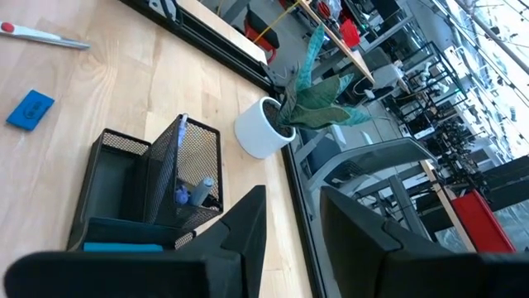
Question: Determine the left-right offset of the potted plant located at x=309, y=110 from the fingertips. Use inches.
Answer: 2.2 to the right

Question: The distance from the gripper fingertips to the scissors located at x=21, y=32 is what? Use inches. Digits only.
Answer: 14.2

Question: Would a 2.6 in advance of the TCP along its approach vector fall short of the small blue block located at x=28, y=112? Reply YES or NO.
Answer: YES

Question: Side of the small blue block located at x=28, y=112 with respect to the end effector: left or right?
Answer: left

Question: how far sideways is the organizer located at x=138, y=169 from the tool tip
Use inches.
Answer: 6.3 to the left

Question: Along the gripper's axis, how far is the potted plant located at x=309, y=110 ahead of the jaws? Use inches. Digits only.
Answer: 12.0

Question: What is the remaining forward travel for the fingers to reach the organizer located at x=138, y=169? Use inches. Digits only.
Answer: 7.3

